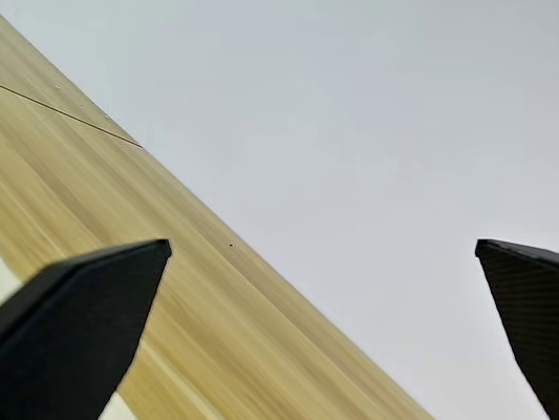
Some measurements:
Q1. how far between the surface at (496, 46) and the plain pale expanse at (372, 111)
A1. They're about 21.9 centimetres apart.

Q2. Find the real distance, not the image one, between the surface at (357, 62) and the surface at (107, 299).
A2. Roughly 62.1 centimetres.

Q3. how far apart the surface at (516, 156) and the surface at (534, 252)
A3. It's about 55.9 centimetres.

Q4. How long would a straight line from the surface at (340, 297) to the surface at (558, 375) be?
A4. approx 54.7 centimetres

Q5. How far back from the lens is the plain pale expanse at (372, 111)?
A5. Maybe 58.2 centimetres.

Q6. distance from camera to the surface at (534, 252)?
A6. About 7.2 centimetres from the camera.

